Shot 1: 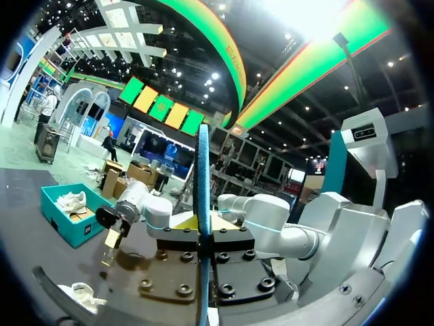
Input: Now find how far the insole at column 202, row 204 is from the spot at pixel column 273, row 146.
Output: Around 8.10 meters
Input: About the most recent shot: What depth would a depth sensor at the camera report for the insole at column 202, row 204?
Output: Around 0.10 meters
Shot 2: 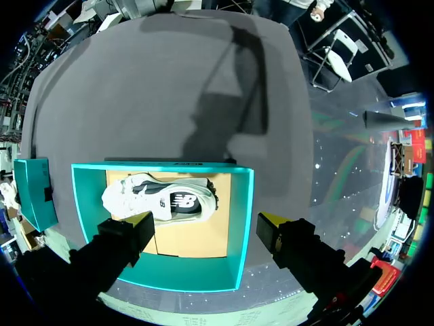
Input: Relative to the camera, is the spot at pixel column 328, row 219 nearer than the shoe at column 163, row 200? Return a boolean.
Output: False
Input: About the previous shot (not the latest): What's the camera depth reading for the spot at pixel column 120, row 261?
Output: Around 0.43 meters
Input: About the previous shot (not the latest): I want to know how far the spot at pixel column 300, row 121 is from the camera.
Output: Around 5.57 meters
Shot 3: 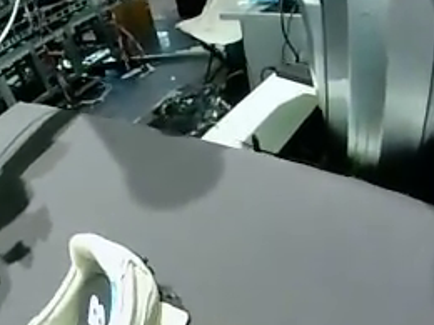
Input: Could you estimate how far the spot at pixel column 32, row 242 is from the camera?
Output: Around 0.44 meters
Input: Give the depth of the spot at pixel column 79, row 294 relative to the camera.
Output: Around 0.27 meters
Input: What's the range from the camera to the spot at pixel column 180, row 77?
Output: Around 2.57 meters
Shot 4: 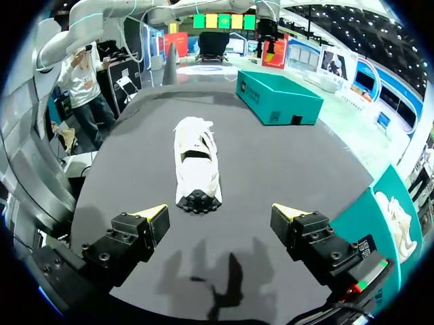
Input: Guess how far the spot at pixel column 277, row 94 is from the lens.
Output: Around 0.43 meters
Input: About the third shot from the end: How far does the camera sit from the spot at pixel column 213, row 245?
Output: Around 0.36 meters
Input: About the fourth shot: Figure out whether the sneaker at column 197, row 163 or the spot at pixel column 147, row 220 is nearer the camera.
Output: The spot at pixel column 147, row 220
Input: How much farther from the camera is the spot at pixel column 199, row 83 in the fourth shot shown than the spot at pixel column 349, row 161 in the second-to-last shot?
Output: 0.15 meters
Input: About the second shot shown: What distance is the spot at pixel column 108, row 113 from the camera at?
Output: Around 0.33 meters
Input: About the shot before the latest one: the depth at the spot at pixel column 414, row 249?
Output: Around 0.31 meters
